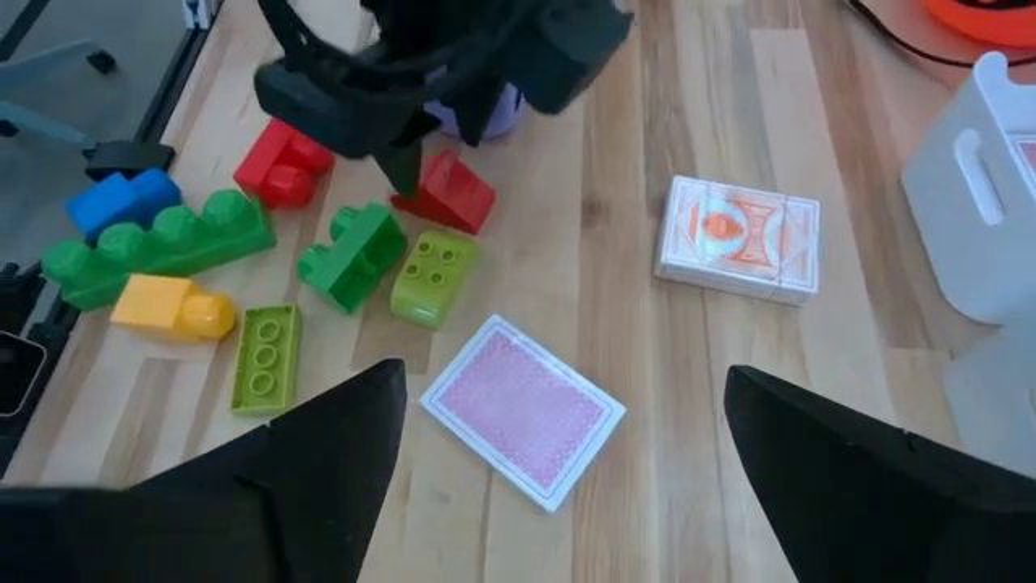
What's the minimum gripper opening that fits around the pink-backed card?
0.091 m

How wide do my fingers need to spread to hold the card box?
0.092 m

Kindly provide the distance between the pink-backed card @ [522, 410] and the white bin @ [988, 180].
0.278 m

